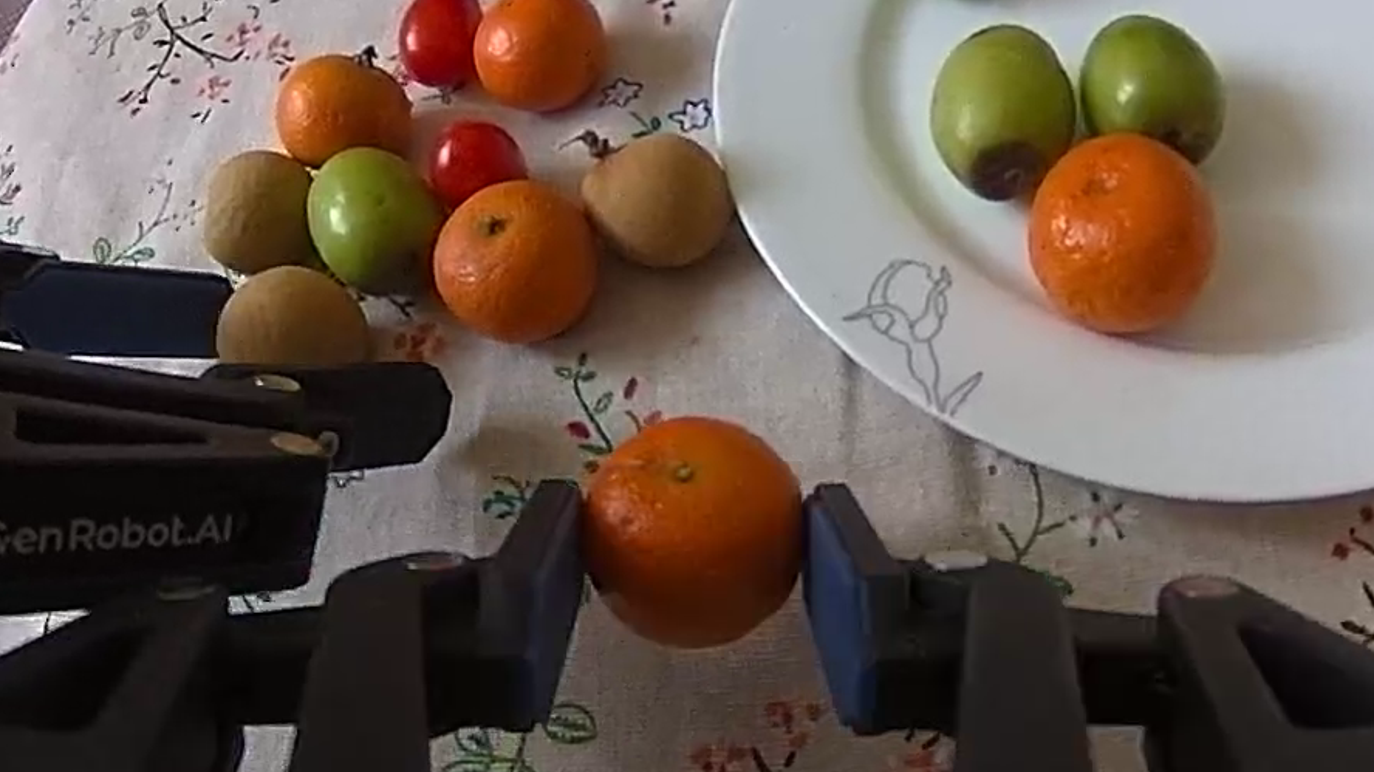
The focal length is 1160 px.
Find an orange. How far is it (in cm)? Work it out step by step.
Pixel: (698, 514)
Opposite edges: (693, 418), (693, 647)
Size in pixels = 647 − 418 = 229 px
Actual size ≈ 2.8 cm
Depth = focal length × actual size ÷ size in pixels = 1160 × 2.8 ÷ 229 = 14.2 cm
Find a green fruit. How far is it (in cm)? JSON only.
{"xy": [998, 116], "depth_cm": 19.9}
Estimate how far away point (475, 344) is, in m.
0.23
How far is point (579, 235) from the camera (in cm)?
21.5
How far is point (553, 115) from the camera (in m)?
0.26
